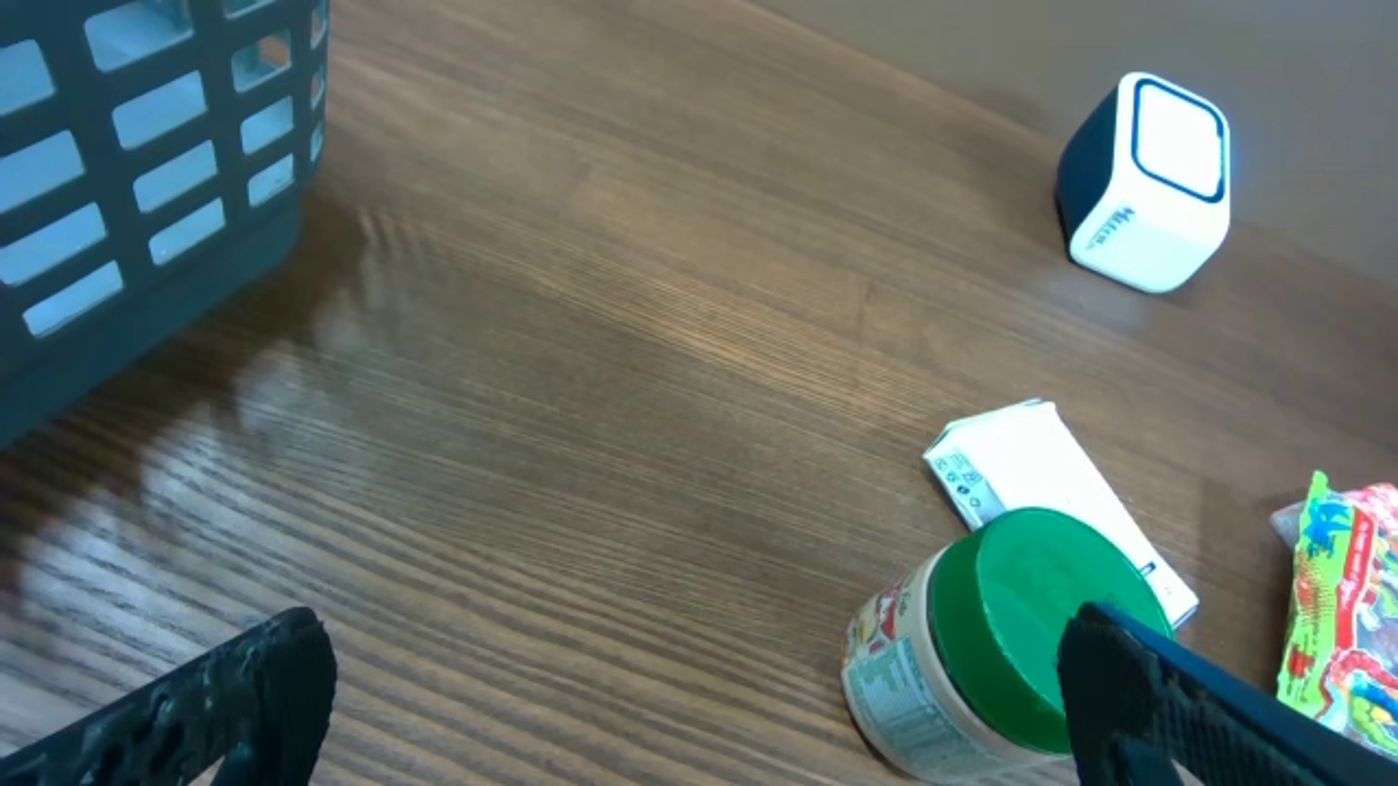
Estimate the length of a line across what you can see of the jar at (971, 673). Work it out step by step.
True size ≈ 9.9 cm
Endpoints: (874, 743), (1127, 564)
Apparent size = √((1127 − 874)² + (743 − 564)²) = 310 px
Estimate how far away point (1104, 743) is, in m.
0.082
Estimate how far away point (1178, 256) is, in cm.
46.3
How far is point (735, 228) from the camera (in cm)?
38.8
